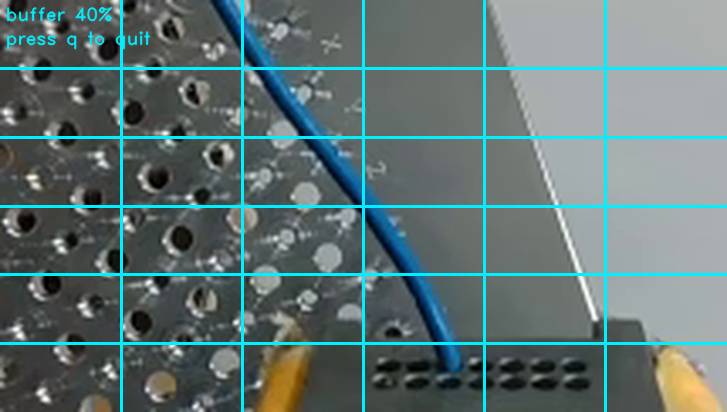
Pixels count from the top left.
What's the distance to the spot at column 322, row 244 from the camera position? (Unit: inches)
Roughly 12.3 inches from the viewpoint.
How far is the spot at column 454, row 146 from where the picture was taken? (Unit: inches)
I'd say 12.3 inches.
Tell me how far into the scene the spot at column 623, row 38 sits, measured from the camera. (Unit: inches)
About 13.0 inches from the camera.
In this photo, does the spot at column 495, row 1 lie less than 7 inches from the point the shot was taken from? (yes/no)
No
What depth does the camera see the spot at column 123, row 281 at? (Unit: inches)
Looks like 12.2 inches.
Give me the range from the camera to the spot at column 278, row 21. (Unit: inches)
Maybe 12.3 inches.
